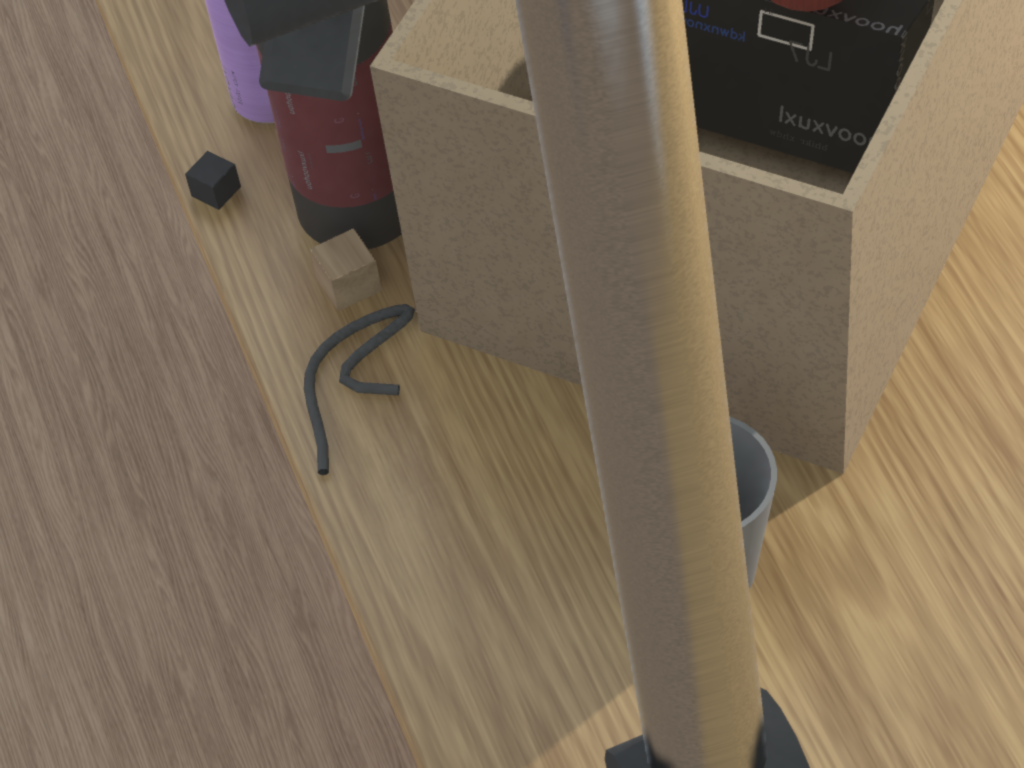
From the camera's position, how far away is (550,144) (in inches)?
29.86

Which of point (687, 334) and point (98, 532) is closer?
point (687, 334)

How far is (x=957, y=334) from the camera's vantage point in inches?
55.08

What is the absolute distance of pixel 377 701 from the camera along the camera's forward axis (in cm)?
211.5

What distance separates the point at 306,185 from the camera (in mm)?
1437

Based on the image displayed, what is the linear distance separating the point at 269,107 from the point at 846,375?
1.433 feet

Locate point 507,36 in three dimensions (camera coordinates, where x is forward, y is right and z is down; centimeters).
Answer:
(139.3, -0.3, -19.5)

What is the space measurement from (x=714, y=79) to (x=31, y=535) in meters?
1.01

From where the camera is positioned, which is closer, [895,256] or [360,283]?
[895,256]

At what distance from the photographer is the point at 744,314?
4.190ft

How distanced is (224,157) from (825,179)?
0.37 meters

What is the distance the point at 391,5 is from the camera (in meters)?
1.59

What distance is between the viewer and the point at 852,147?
56.80 inches

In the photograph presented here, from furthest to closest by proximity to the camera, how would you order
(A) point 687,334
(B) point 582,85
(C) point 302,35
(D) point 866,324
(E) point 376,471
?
(E) point 376,471 → (D) point 866,324 → (C) point 302,35 → (A) point 687,334 → (B) point 582,85

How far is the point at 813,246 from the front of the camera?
47.55 inches

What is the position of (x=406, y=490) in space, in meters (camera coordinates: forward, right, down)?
(1.369, -0.058, 0.059)

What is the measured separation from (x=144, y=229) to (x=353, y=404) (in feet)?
3.60
